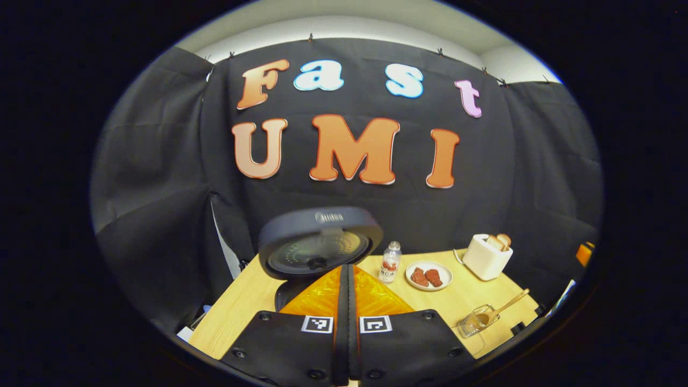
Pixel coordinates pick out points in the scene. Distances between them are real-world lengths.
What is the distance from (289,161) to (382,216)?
1.574 ft

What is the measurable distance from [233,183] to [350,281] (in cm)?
90.1

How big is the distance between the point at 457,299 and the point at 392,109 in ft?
2.778

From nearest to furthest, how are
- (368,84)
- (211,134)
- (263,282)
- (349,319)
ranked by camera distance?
(349,319) < (263,282) < (368,84) < (211,134)

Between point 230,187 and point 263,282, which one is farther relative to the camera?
point 230,187

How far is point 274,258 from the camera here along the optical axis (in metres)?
0.244

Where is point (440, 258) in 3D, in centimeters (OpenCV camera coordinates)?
(45.1, 33.6, 67.8)

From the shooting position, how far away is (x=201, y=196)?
673 mm

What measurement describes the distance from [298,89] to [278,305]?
855 millimetres

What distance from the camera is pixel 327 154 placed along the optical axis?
26.16 inches

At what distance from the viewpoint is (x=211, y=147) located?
0.667 metres

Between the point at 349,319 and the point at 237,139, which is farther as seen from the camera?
the point at 237,139

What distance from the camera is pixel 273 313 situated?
0.067m

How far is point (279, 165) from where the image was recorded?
0.691m

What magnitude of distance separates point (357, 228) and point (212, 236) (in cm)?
97.6

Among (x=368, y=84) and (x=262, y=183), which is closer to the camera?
(x=368, y=84)

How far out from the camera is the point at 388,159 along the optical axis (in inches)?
25.98

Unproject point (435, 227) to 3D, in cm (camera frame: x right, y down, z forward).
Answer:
(42.9, 16.5, 72.8)

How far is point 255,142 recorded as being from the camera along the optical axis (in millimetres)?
668

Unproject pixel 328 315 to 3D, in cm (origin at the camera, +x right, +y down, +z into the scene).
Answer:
(-1.0, 7.9, 7.7)

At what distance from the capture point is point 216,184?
73.7 centimetres

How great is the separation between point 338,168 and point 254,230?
0.598m

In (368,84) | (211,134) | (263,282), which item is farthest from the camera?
(211,134)
